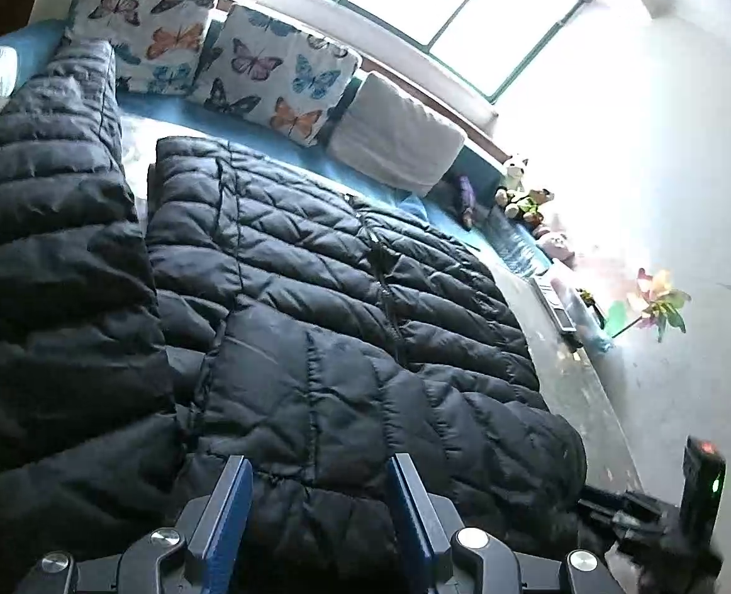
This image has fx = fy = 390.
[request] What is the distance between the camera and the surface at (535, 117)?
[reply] approx. 272.1 cm
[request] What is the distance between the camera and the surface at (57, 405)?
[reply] approx. 10.6 cm
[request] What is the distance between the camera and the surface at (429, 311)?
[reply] approx. 39.4 cm
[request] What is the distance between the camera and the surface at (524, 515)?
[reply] approx. 22.9 cm
